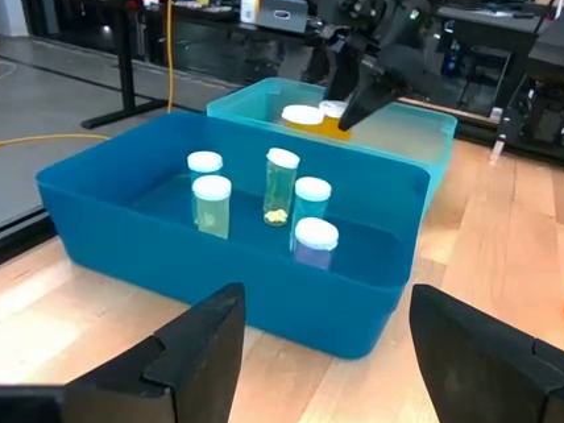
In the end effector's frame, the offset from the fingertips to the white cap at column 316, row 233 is 0.6 cm right, 3.6 cm down and 15.3 cm forward.
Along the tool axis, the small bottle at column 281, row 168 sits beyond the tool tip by 25.5 cm.
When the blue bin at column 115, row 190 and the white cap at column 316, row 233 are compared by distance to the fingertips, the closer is the white cap.
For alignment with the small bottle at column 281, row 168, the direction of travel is left.
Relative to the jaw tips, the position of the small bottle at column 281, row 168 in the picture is higher.
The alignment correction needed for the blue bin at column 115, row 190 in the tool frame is 15.9 cm left and 3.4 cm down.
